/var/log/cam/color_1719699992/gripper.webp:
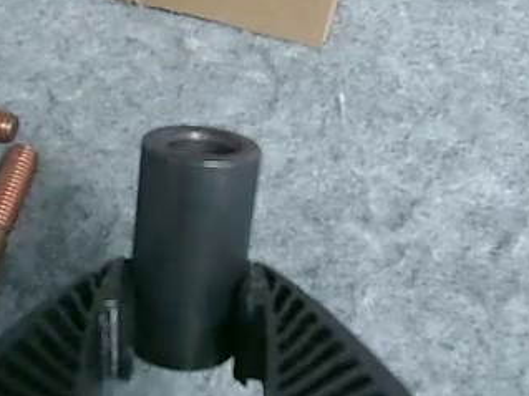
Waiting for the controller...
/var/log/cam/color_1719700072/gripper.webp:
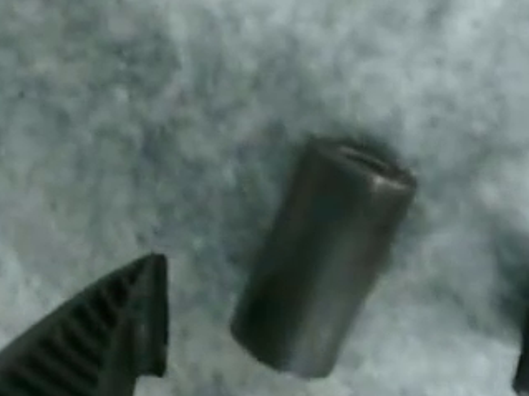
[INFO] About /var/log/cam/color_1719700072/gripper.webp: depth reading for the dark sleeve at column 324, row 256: 10.9 cm
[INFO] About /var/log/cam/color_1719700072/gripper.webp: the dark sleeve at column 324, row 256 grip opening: 1.7 cm
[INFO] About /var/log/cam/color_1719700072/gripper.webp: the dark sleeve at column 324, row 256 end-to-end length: 3.9 cm
